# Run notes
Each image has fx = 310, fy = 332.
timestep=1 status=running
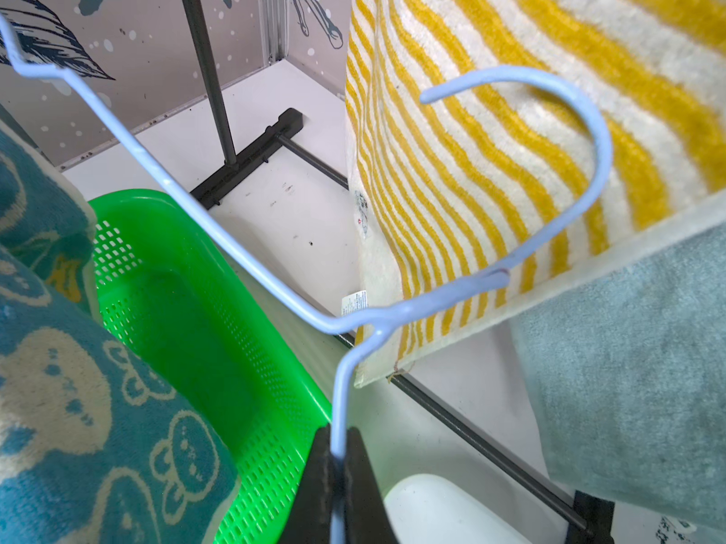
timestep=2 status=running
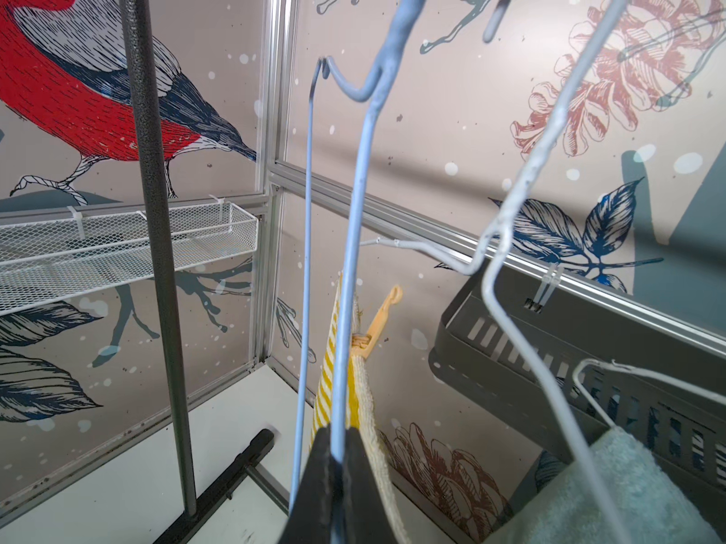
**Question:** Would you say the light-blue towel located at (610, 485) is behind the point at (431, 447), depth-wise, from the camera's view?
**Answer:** No

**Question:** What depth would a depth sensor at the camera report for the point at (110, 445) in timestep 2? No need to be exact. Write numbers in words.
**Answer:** Fifty-two centimetres

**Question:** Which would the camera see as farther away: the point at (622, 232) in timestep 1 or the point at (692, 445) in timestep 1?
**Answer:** The point at (692, 445) in timestep 1

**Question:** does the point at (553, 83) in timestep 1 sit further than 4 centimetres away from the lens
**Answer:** Yes

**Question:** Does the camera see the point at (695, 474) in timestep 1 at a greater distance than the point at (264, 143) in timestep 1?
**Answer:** No

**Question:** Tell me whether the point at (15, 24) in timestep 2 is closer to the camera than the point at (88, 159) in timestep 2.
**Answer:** Yes

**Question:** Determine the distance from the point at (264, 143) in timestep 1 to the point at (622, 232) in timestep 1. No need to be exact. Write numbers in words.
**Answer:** Forty-seven centimetres

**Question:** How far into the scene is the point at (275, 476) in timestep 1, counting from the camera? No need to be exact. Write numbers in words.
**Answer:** Twenty-nine centimetres

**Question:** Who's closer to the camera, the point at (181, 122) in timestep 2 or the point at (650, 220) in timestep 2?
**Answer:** The point at (650, 220) in timestep 2

